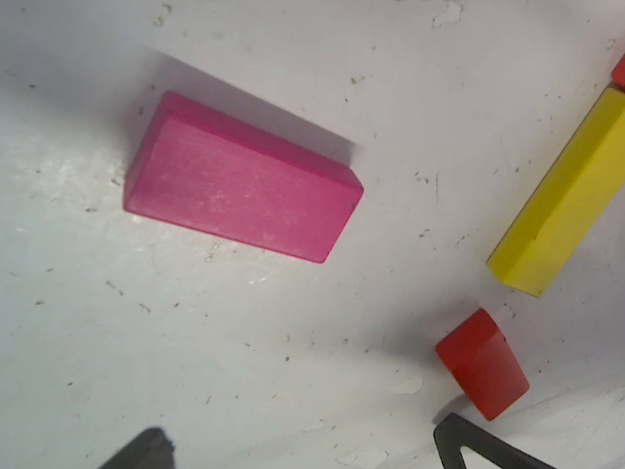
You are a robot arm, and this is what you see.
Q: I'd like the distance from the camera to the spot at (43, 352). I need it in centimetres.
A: roughly 17.2 cm
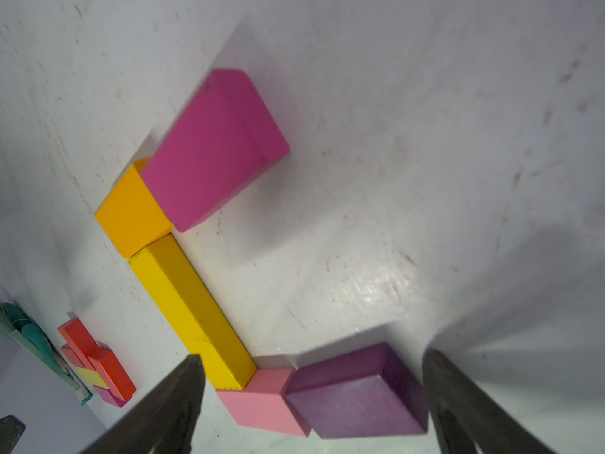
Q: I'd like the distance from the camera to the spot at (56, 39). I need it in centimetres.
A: roughly 12.2 cm
